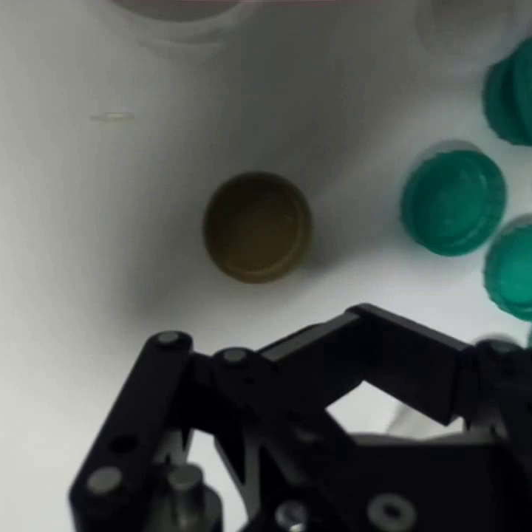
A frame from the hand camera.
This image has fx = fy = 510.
What's the grasp width for the cap (centimetres)? Tell me briefly.
Close to 4.1 cm.
Looking at this photo, what's the depth of the cap (centimetres)? Tell me briefly.
Around 18.7 cm.
